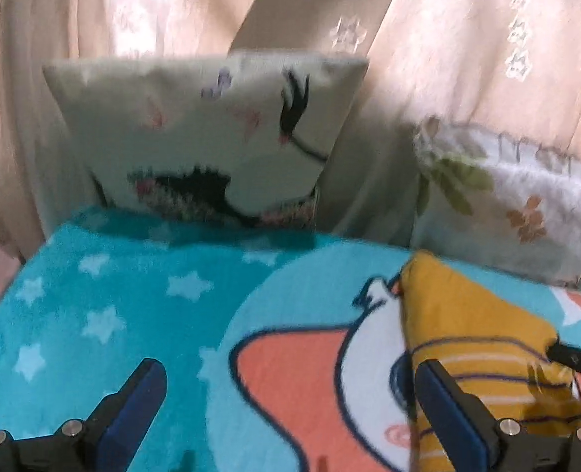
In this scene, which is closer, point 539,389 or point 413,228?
point 539,389

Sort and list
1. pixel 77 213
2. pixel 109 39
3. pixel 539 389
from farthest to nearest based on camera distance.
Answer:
pixel 77 213, pixel 109 39, pixel 539 389

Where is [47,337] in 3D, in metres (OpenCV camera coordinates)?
(-0.287, 0.109, 0.261)

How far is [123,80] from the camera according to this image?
0.25 meters

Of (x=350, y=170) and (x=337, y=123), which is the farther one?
(x=350, y=170)

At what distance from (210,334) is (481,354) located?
0.882 ft

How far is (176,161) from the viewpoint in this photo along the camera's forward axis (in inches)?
12.52

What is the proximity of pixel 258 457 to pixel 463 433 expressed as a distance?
203 millimetres

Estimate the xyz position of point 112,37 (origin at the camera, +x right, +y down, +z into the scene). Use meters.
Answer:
(-0.246, -0.289, 0.310)

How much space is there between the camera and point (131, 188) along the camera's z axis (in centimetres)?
36.8

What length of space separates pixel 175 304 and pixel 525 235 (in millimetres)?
475

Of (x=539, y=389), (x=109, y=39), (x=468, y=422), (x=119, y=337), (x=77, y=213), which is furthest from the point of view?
(x=77, y=213)

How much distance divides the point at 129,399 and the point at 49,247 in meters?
0.45

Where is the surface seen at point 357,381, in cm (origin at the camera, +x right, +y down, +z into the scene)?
(6.5, 13.7, 26.3)

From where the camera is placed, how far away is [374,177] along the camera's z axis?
420 millimetres

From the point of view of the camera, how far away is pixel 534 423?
16.8 cm

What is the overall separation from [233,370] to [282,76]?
0.27m

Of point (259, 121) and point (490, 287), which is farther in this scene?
point (490, 287)

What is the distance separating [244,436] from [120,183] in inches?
13.38

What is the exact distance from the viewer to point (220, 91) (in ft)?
0.84

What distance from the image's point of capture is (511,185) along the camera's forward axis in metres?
0.32

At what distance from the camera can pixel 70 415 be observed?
0.656 ft

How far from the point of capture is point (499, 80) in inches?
11.43
